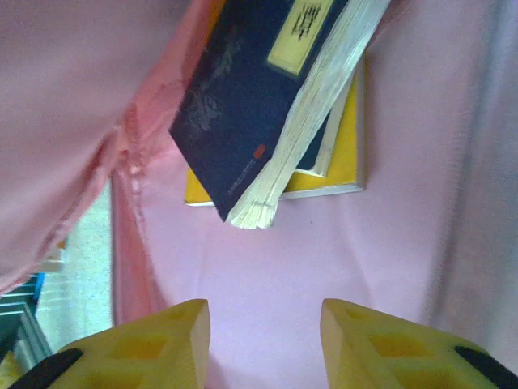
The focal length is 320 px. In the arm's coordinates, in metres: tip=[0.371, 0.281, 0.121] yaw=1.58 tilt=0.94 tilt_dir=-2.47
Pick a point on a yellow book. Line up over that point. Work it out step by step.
Yellow book: pixel (346, 173)
Spot straight below the gripper: (372, 297)
Gap right in the picture: about -0.002 m
Gap up in the picture: about 0.060 m
Picture right, in the arm's axes = (cos(yaw), sin(yaw)) = (cos(1.58), sin(1.58)) = (-0.009, 1.000)
Picture up, in the arm's axes = (-sin(yaw), cos(yaw)) = (-1.000, -0.009)
Move = gap right * picture right + gap up * picture up = -0.002 * (-0.009, 1.000) + 0.060 * (-1.000, -0.009) = (-0.060, -0.003) m
Goal = tip + move = (0.371, 0.281) + (-0.060, -0.003) = (0.311, 0.278) m
Length of the move = sqrt((-0.060)^2 + (-0.003)^2) = 0.060 m
Lined up already (within 0.02 m)? 0.060 >= 0.02, so no
